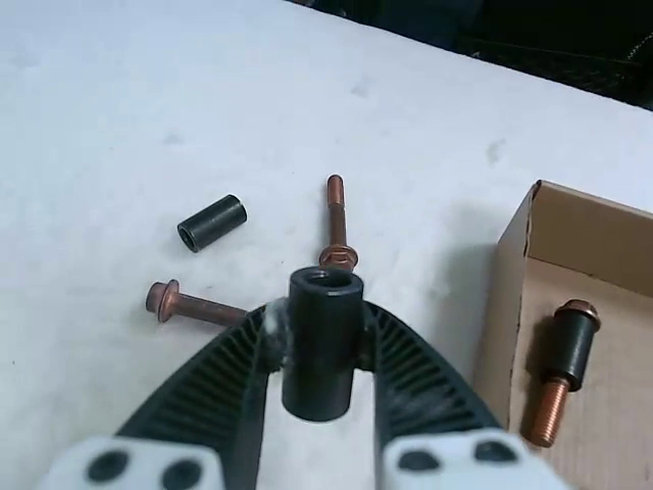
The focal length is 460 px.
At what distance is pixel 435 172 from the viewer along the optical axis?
13.03 inches

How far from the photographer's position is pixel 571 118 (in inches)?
15.81

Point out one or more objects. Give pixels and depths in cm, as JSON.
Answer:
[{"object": "held sleeve", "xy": [321, 342], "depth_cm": 11.9}]

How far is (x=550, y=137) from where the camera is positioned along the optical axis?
1.243 feet

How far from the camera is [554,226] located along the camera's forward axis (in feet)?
0.794

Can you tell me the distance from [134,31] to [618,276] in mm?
416

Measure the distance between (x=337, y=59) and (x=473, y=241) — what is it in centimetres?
22.7

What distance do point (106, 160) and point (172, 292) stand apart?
12.5 centimetres

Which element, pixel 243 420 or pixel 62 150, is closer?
pixel 243 420

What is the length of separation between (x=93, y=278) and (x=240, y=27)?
0.976ft

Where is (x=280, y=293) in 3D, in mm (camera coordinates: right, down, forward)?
(-29, 25, 246)

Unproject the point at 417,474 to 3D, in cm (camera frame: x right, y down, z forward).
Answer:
(1.3, 3.6, 7.4)

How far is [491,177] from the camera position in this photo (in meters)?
0.335

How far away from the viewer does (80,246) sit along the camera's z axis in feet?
0.813

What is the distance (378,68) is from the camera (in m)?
0.417

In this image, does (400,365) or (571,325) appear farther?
(571,325)

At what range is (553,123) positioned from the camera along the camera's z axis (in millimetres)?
394

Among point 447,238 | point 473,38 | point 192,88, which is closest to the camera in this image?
point 447,238
